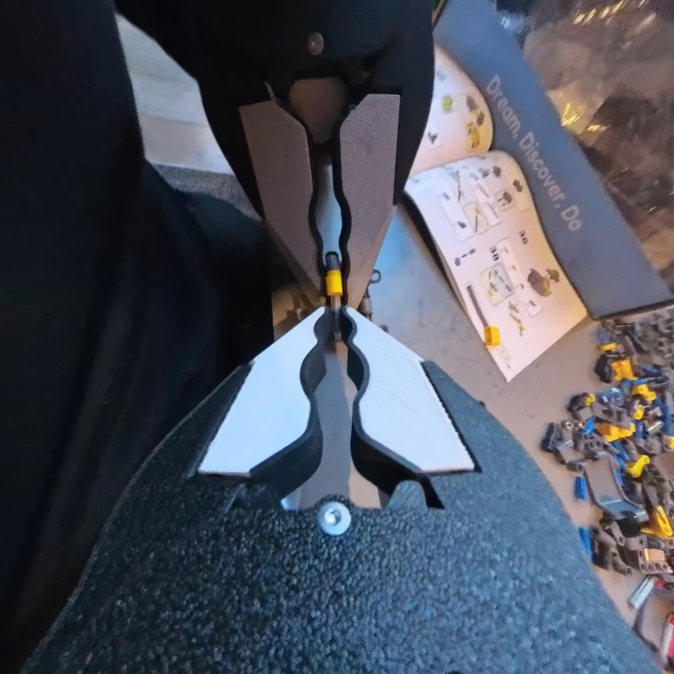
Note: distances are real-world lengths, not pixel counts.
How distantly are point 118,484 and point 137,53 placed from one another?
1427 millimetres

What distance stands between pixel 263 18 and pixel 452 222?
0.17m

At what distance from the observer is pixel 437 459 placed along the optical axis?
6.6cm

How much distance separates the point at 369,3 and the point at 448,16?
0.792ft

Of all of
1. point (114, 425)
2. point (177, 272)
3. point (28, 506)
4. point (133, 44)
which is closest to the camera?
point (28, 506)

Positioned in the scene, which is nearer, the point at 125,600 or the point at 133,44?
the point at 125,600

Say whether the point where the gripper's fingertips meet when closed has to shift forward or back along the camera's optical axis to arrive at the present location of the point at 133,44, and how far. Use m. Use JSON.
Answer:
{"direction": "forward", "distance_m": 0.785}

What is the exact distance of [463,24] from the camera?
242 millimetres

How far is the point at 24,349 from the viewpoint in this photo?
2.72 inches

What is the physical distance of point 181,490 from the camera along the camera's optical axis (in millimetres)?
60

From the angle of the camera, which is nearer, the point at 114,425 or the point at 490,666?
the point at 490,666

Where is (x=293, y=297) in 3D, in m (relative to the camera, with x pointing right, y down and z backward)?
(-0.028, -0.025, -0.182)

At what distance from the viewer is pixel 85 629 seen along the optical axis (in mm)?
42

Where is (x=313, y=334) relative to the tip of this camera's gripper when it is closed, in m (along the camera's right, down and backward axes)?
(-0.009, 0.013, 0.041)

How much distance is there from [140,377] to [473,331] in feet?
0.70

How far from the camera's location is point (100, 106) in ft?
0.30

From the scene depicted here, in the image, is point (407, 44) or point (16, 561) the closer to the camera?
point (16, 561)

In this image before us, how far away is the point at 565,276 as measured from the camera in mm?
269

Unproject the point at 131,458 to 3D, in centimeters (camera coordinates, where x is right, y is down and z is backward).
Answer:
(-6.8, 4.0, -9.4)

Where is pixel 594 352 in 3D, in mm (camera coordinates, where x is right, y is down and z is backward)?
(234, 14, -257)

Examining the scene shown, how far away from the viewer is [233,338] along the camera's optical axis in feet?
0.56

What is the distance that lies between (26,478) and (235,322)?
4.70 inches

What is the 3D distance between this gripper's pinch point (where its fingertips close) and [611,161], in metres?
0.28

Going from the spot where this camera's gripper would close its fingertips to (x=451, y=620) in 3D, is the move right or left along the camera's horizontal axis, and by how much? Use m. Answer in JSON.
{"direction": "right", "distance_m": 0.017}

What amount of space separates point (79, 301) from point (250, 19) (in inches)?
4.32

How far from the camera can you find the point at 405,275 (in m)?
0.21

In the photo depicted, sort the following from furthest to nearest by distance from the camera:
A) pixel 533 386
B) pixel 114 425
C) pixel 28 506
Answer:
pixel 533 386, pixel 114 425, pixel 28 506
